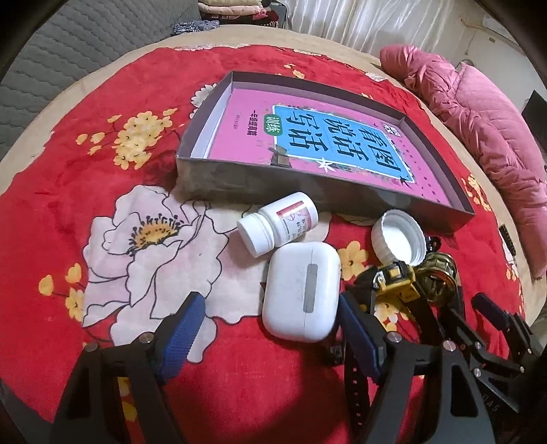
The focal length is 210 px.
<question>The upturned white lid at (400,237) — depth?
[1] 27.1 centimeters
[2] 48.9 centimeters
[3] 15.0 centimeters</question>
<answer>3</answer>
<question>From this vantage point, how far off is the shallow dark box at (219,178)?
[1] 8.4 centimeters
[2] 13.1 centimeters
[3] 20.4 centimeters
[4] 5.4 centimeters</question>
<answer>2</answer>
<question>Using depth, how far is the small white pill bottle at (278,223) from the pink book at (308,137)?
[1] 13.4 centimeters
[2] 25.3 centimeters</question>
<answer>1</answer>
<question>Give me the depth of the pink book at (308,137).
[1] 11.4 centimeters
[2] 3.6 centimeters
[3] 20.3 centimeters
[4] 6.4 centimeters</question>
<answer>3</answer>
<question>How far is the upturned white lid at (400,237) to the shallow dark box at (219,178)?
[1] 7.9 centimeters
[2] 14.8 centimeters
[3] 27.7 centimeters
[4] 4.2 centimeters</question>
<answer>2</answer>
<question>Tell me how far into the scene the spot at (306,344) sits, measured from the camera.
[1] 25.1 centimeters
[2] 16.8 centimeters
[3] 11.2 centimeters
[4] 37.5 centimeters</question>
<answer>3</answer>
<question>Can you tell how far the small white pill bottle at (278,223) is from the camera?
[1] 12.0 centimeters
[2] 18.6 centimeters</question>
<answer>1</answer>
